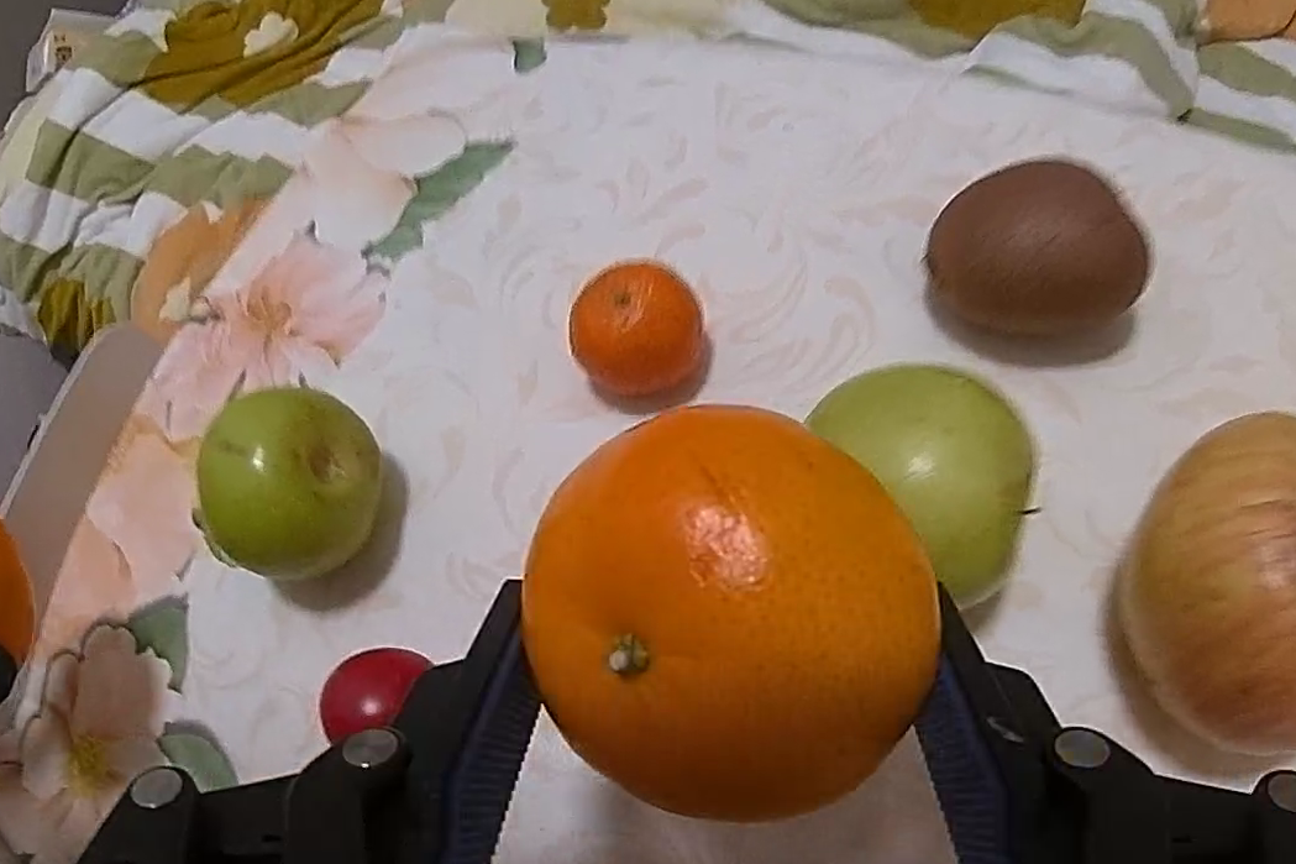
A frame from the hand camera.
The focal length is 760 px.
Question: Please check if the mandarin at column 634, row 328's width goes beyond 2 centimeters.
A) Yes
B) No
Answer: A

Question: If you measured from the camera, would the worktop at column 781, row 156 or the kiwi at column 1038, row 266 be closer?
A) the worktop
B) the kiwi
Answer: B

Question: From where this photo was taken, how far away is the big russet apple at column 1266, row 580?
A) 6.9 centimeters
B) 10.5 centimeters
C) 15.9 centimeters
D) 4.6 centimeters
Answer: B

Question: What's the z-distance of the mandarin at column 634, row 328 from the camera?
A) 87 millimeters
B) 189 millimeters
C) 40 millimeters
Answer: B

